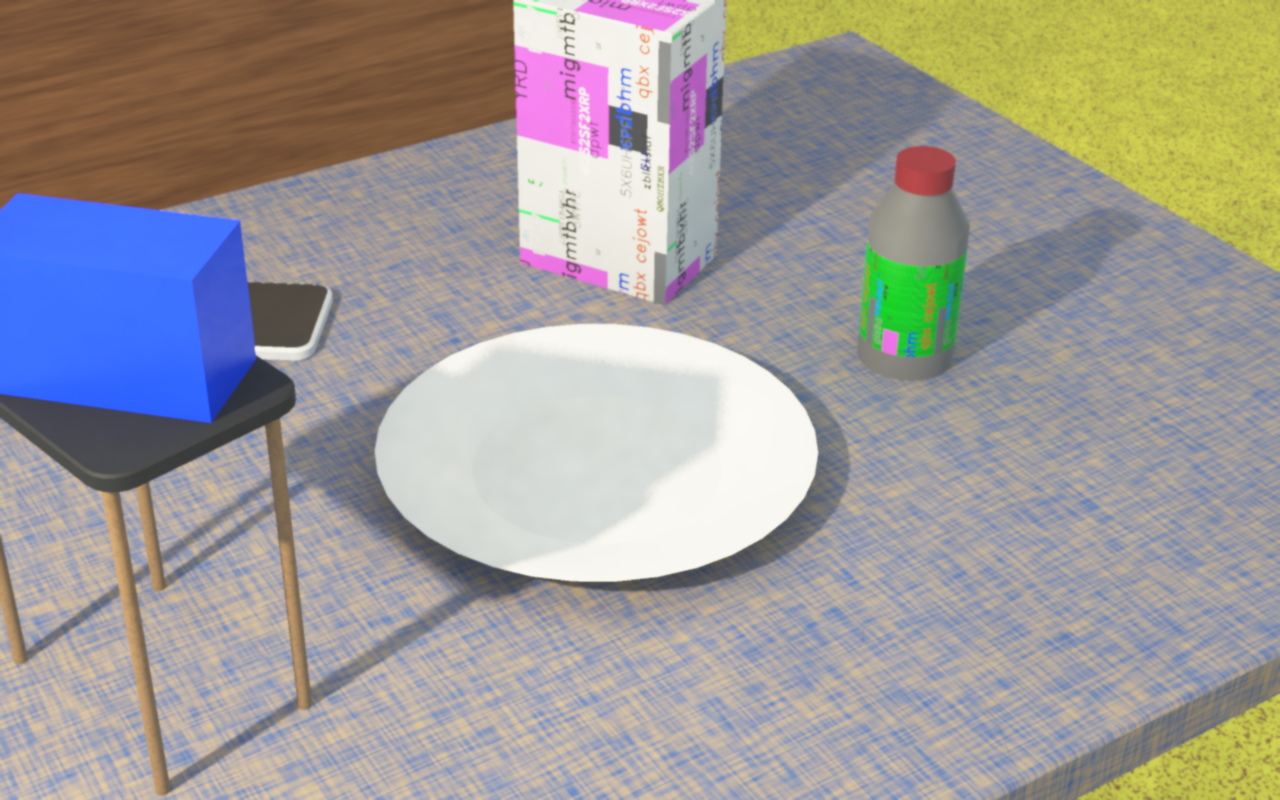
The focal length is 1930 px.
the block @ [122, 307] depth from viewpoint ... 680 millimeters
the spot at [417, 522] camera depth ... 888 millimeters
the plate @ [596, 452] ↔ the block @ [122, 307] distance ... 330 millimeters
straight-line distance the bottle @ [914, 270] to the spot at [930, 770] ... 297 millimeters
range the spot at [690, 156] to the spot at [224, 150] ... 581 millimeters
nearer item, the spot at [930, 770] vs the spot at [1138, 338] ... the spot at [930, 770]
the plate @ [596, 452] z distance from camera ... 962 millimeters
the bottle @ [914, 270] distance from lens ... 989 millimeters
